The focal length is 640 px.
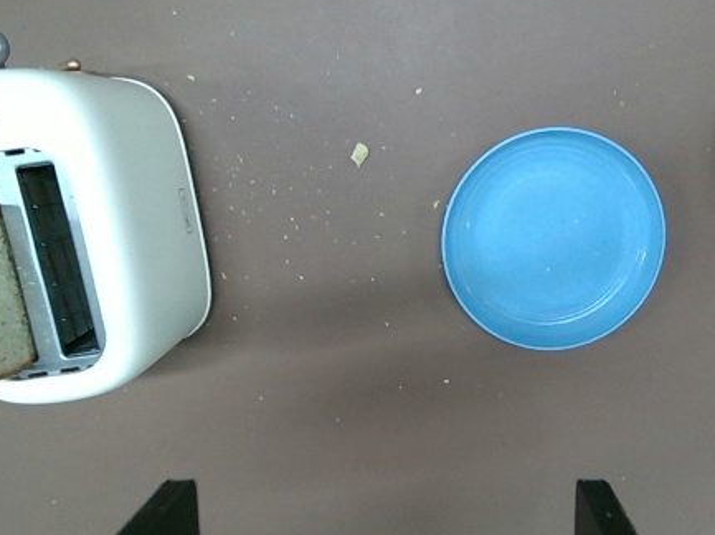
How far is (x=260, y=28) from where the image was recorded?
1.808 feet

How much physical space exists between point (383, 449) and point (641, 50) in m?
0.437

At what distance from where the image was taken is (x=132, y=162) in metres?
0.461

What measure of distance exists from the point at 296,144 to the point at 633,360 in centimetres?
37.1

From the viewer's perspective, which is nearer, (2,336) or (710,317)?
(2,336)

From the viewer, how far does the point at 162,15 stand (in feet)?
1.823

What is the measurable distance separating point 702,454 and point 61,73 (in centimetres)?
63.7

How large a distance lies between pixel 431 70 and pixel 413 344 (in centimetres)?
24.8

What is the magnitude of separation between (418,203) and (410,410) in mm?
197

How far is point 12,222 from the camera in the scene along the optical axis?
1.446 feet

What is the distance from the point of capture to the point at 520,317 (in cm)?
57.8

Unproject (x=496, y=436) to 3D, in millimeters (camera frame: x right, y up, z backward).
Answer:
(135, -163, -611)

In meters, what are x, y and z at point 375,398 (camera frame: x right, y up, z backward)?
(0.019, -0.124, -0.612)

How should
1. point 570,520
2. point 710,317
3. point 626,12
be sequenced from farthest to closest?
point 570,520 → point 710,317 → point 626,12

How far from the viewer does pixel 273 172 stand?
576mm

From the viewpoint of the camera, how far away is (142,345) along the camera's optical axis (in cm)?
45.8

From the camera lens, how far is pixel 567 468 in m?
0.612

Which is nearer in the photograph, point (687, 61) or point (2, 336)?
point (2, 336)

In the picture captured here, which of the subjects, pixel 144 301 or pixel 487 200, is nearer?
pixel 144 301

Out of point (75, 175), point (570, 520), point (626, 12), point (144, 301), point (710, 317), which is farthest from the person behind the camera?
point (570, 520)

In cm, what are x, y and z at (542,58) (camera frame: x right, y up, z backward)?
(16.0, 18.1, -53.6)

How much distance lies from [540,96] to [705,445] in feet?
1.232

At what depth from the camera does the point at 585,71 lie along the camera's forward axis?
21.06 inches
